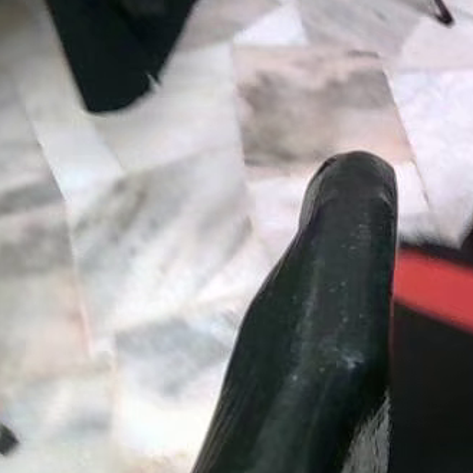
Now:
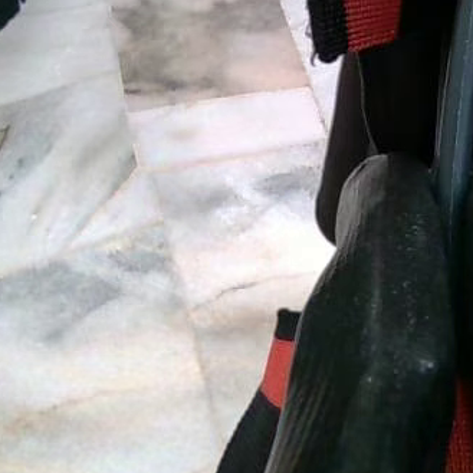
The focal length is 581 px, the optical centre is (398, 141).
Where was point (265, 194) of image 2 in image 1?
hidden
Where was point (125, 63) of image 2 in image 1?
[247, 137]
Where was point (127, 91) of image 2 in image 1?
[247, 162]
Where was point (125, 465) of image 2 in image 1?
out of view
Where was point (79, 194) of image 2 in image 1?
[201, 256]
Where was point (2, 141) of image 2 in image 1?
[138, 204]
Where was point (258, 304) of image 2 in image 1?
hidden
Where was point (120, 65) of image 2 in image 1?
[241, 138]
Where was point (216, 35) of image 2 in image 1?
[328, 111]
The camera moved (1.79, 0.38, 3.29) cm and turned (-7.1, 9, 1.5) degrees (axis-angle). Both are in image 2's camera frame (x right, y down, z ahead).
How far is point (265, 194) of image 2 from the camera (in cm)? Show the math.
Match in image 1: hidden, so can't triangulate
Estimated depth ~ 93.9 cm
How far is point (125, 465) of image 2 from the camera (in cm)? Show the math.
Match in image 1: out of view, so can't triangulate
Estimated depth ~ 74.5 cm
